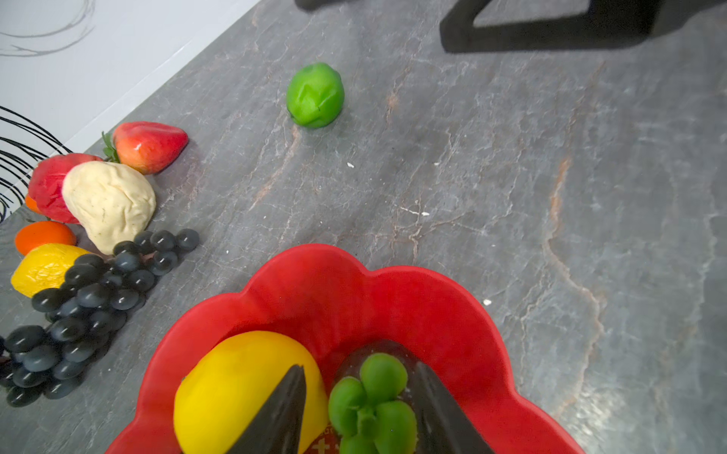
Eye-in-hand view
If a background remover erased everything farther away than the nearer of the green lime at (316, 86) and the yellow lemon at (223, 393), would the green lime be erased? yes
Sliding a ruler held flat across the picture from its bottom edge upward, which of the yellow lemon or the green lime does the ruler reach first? the yellow lemon
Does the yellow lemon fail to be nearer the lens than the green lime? no
